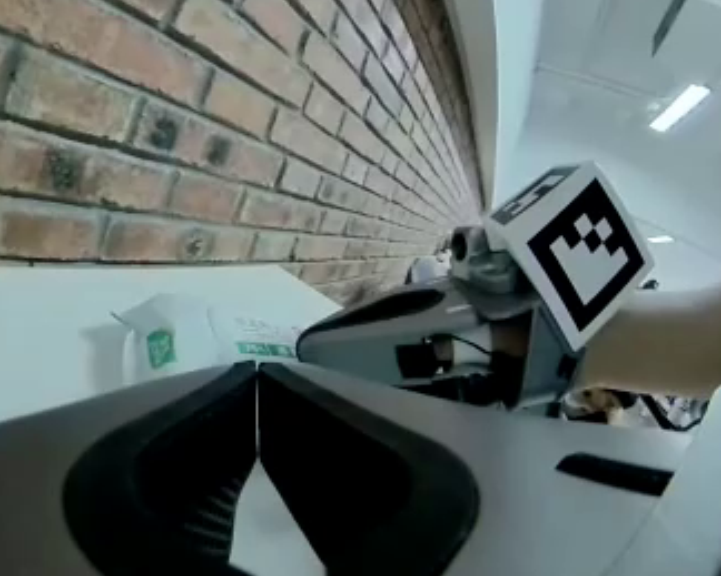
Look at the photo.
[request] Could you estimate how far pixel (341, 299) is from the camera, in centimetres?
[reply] 99.6 cm.
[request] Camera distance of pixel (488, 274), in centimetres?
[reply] 18.6 cm.
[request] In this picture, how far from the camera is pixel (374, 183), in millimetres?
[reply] 807 mm.
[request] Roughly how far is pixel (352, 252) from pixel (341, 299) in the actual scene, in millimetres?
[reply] 168 mm.
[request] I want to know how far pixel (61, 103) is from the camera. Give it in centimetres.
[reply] 16.0 cm.
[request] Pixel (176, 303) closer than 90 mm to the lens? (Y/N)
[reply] N.
